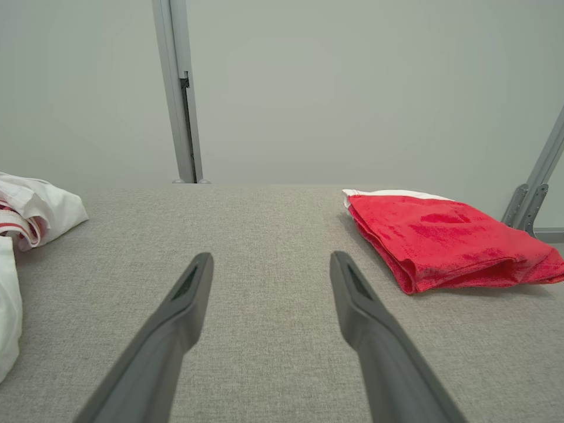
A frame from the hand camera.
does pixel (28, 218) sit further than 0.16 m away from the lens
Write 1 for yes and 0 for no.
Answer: 1
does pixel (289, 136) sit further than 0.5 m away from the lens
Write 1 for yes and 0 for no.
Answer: 1
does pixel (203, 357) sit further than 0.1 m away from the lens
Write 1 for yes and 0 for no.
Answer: 1
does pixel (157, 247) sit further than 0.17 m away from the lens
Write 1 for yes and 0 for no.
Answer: 1
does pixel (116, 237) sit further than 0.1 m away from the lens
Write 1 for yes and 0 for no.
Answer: 1
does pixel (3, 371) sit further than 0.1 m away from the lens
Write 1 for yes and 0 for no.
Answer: 1
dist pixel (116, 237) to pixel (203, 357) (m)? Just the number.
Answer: 0.184
